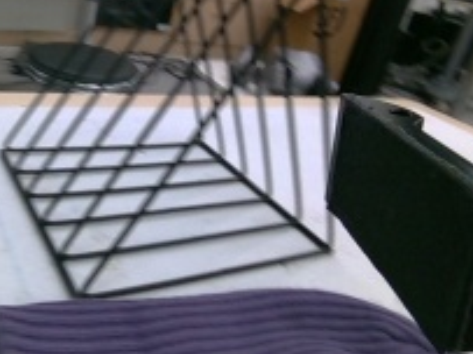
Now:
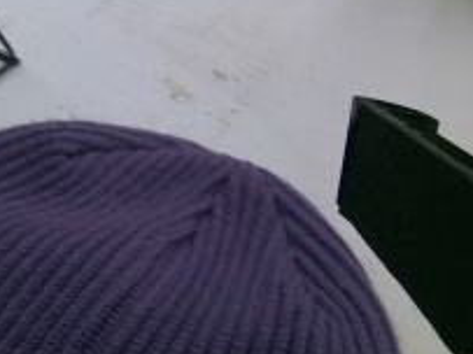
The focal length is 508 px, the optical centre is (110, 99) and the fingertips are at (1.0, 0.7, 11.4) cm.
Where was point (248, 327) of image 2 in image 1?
out of view
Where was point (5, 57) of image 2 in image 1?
[322, 243]
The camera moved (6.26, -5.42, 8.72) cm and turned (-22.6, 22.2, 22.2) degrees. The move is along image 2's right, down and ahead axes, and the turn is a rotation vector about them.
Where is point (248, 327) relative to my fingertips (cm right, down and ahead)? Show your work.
Same point in image 1: out of view, so can't triangulate
Depth by eye ≈ 15.3 cm
Right of the camera = (x - centre x) * depth / focal length = (248 - 110) * 15.3 / 508 = 4.2 cm
Down from the camera = (y - centre y) * depth / focal length = (327 - 99) * 15.3 / 508 = 6.9 cm
Offset = (right, down, depth) - fingertips = (4.2, 6.9, 15.3) - (1.0, 0.7, 11.4) = (3.2, 6.2, 3.9) cm
Between the fingers? no
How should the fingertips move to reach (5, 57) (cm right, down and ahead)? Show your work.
Same point in image 1: (322, 243)
Lens distortion: small
Without the rotation = (322, 243) rotated by (22.6, -22.2, -22.2) degrees = (113, -8)
Parallax in x = 113 - 5 = 108 px
Pixels from centre = 113 - 110 = 3 px
Depth = (focal length * move right - pixels from centre * move ahead) / parallax = (508 * 6.26 - 3 * 8.72) / 108 = (3180.08 - 26.16) / 108 = 3153.92 / 108 = 29.2 cm
Right of the camera = (x - centre x) * depth / focal length = (5 - 110) * 29.2 / 508 = -6.0 cm
Down from the camera = (y - centre y) * depth / focal length = (57 - 99) * 29.2 / 508 = -2.4 cm
Offset = (right, down, depth) - fingertips = (-6.0, -2.4, 29.2) - (1.0, 0.7, 11.4) = (-7.0, -3.1, 17.8) cm
Between the fingers? no
